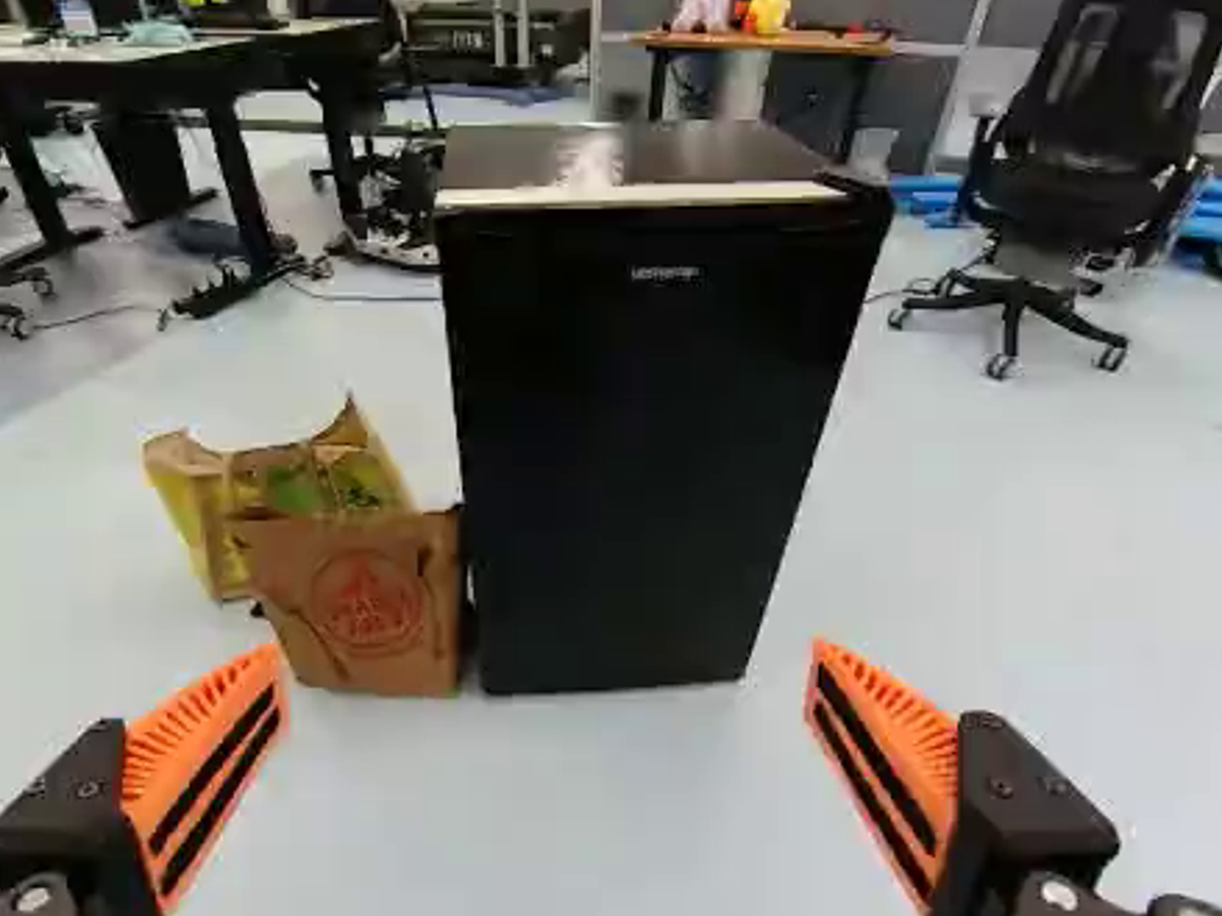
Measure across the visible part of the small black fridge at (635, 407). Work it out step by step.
Actual size ≈ 43.0 cm
Edge pixels: (458, 410), (828, 404)
Apparent size = √((828 − 458)² + (410 − 404)²) = 370 px
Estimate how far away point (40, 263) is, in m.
2.692
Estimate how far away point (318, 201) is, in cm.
330.0
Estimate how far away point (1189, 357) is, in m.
2.000
